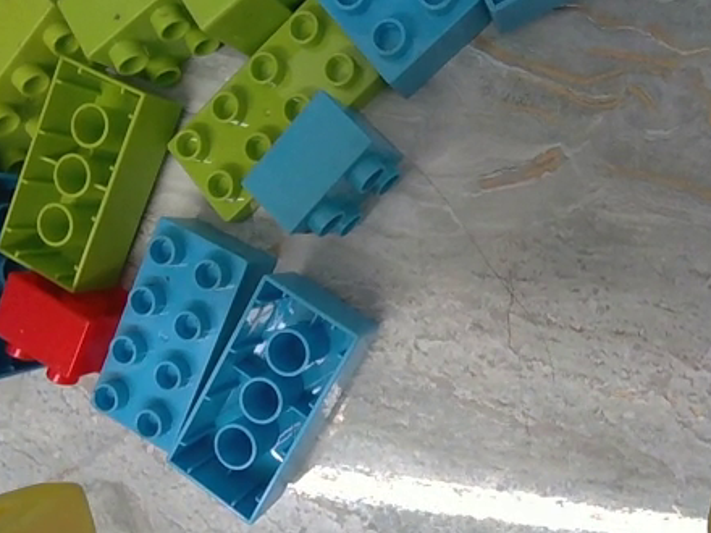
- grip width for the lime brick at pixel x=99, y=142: 1.5 inches
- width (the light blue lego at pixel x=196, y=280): 1.2 inches
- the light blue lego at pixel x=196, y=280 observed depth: 6.9 inches
